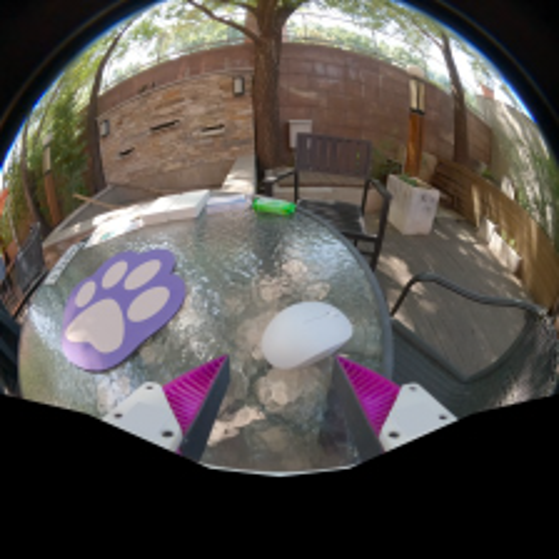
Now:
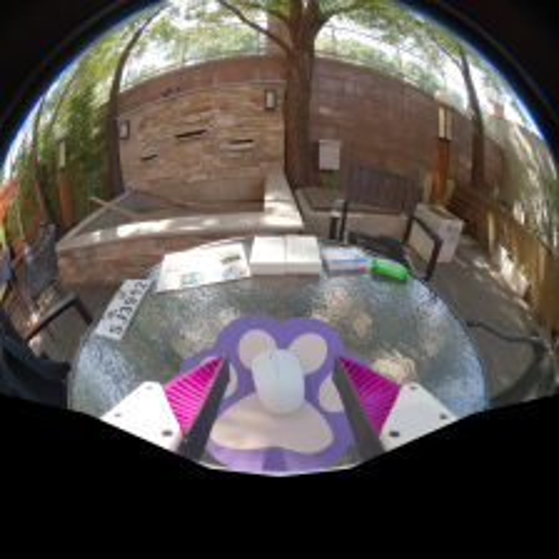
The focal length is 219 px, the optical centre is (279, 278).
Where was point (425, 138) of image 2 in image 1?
[402, 113]
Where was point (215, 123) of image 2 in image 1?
[187, 113]
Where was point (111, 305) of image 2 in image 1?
[58, 263]
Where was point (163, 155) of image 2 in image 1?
[140, 148]
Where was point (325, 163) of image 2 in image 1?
[297, 142]
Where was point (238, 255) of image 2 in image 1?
[145, 214]
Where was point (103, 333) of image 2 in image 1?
[49, 280]
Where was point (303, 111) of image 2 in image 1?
[271, 93]
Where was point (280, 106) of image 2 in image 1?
[248, 91]
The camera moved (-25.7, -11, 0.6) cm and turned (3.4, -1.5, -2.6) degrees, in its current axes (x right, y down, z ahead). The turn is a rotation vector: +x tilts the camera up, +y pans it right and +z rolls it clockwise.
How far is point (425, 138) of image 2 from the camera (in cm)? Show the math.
In image 1: (402, 113)
Lens distortion: too large to triangulate
Depth ≈ 251.1 cm
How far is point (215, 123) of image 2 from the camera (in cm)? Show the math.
In image 1: (187, 113)
Lens distortion: too large to triangulate
Depth ≈ 228.9 cm
